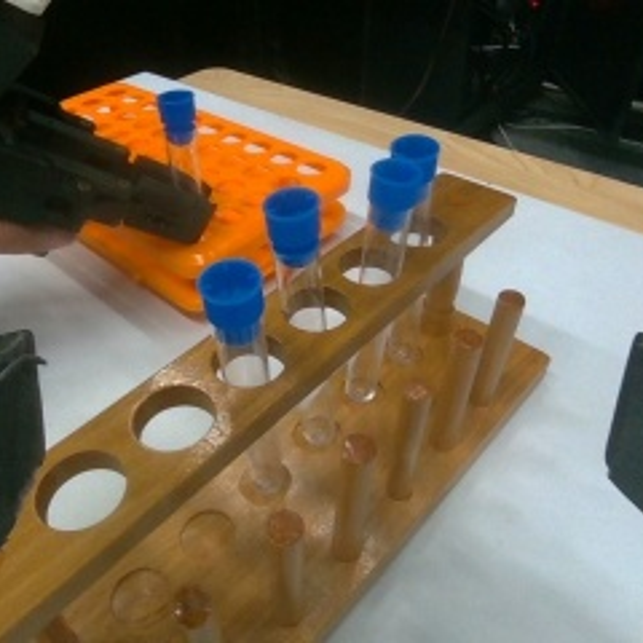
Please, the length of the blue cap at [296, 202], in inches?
Approximately 0.8 inches.
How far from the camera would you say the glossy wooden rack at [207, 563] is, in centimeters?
Approximately 20.1 centimeters.
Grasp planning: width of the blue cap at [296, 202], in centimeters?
Approximately 1.4 centimeters.
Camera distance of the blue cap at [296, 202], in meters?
Approximately 0.167 meters.
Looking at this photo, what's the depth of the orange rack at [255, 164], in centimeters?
Approximately 34.8 centimeters.
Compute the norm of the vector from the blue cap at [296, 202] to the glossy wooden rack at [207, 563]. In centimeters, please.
Approximately 12.6 centimeters.
